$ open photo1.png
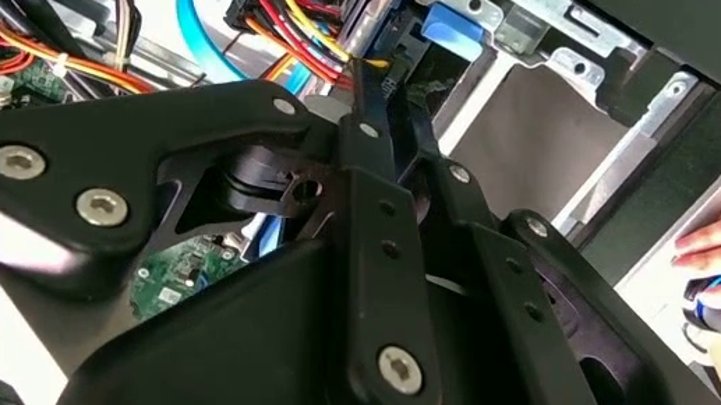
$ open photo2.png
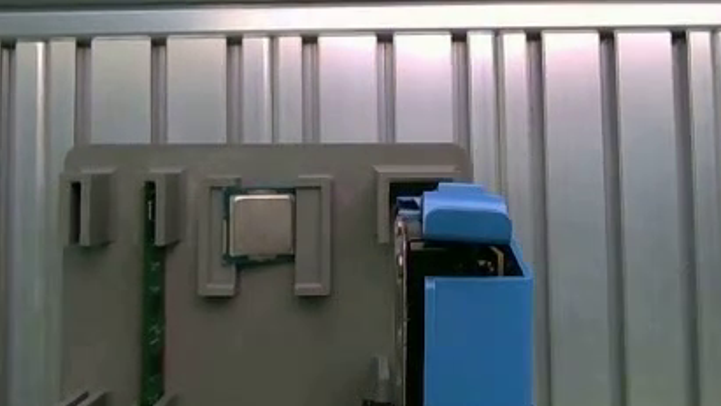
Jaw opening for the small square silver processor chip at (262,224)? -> 3.1 cm
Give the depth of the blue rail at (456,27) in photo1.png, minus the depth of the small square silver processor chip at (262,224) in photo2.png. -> -19.2 cm
